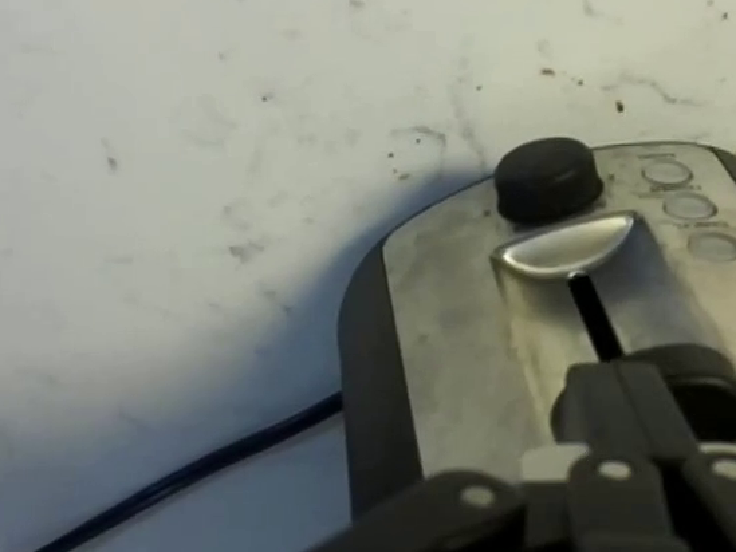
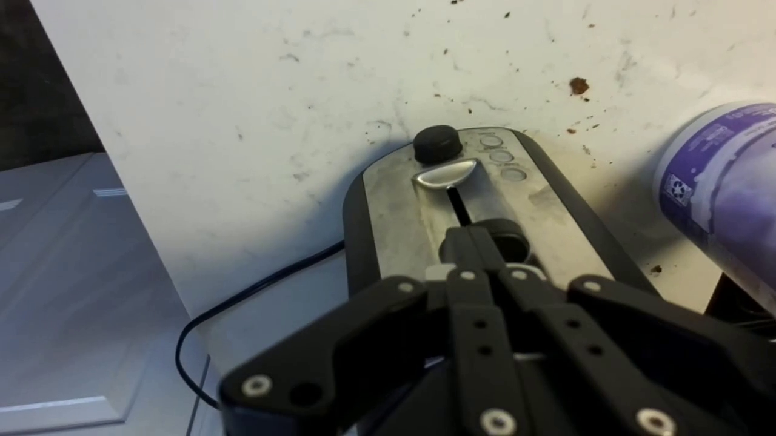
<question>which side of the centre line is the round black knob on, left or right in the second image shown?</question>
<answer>right</answer>
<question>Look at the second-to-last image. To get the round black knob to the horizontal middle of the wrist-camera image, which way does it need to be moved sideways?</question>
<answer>left</answer>
